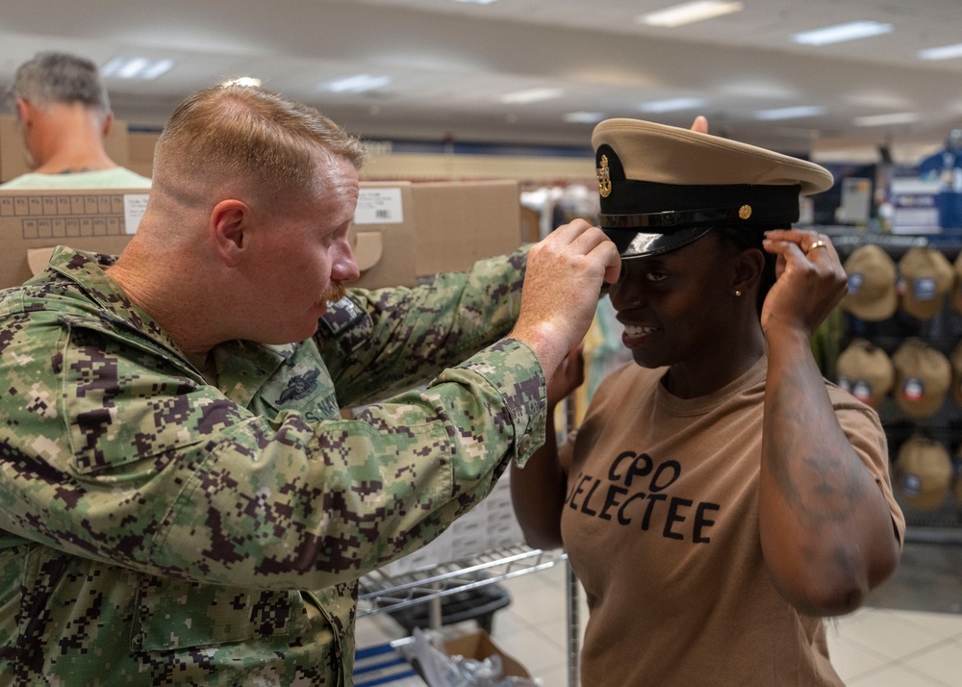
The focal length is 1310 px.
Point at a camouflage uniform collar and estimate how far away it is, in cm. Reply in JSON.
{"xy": [136, 316], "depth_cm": 121.4}
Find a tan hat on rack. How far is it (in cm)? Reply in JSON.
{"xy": [921, 377], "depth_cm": 318.4}
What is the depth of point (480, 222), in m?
1.78
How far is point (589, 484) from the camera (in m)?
1.48
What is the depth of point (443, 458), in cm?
116.2
